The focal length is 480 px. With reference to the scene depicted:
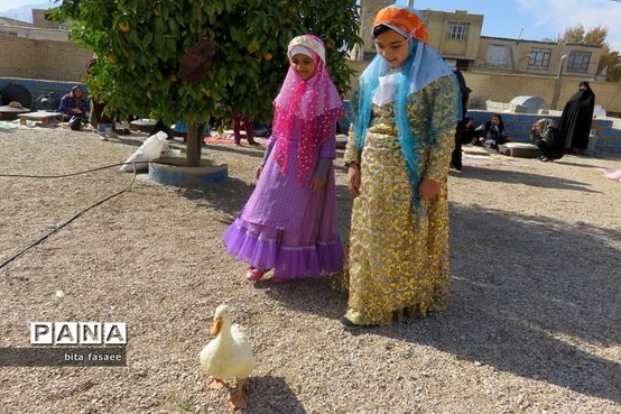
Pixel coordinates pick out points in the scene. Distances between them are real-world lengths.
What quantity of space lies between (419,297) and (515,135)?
10.3m

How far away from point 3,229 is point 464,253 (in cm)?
373

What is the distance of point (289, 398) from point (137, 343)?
847 mm

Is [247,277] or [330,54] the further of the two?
[330,54]

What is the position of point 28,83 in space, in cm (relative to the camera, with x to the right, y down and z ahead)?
(-637, -278, 1082)

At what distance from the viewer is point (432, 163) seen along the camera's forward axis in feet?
7.86

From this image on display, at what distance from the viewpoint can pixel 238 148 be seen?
871 cm

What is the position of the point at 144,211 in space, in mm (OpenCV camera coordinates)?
(-1571, 43, 4525)

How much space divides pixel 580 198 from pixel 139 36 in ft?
19.6

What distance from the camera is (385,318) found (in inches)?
105

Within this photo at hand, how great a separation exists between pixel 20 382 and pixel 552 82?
84.1 feet

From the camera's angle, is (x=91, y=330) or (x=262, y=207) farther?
(x=262, y=207)

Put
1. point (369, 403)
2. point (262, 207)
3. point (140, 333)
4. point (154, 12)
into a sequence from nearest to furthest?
point (369, 403) → point (140, 333) → point (262, 207) → point (154, 12)

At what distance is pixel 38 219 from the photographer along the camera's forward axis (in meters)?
4.05

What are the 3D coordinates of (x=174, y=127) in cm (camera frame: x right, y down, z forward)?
(-268, -156, 946)

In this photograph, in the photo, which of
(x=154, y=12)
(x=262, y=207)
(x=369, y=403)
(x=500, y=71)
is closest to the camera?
(x=369, y=403)

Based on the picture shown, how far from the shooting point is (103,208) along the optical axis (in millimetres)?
4501

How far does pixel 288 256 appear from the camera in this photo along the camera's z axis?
297cm

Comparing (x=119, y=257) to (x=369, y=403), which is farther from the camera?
(x=119, y=257)

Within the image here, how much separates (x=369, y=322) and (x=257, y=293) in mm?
770

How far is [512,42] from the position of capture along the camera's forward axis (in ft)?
131

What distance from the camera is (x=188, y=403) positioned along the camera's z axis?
2.00m

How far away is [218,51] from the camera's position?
14.3ft
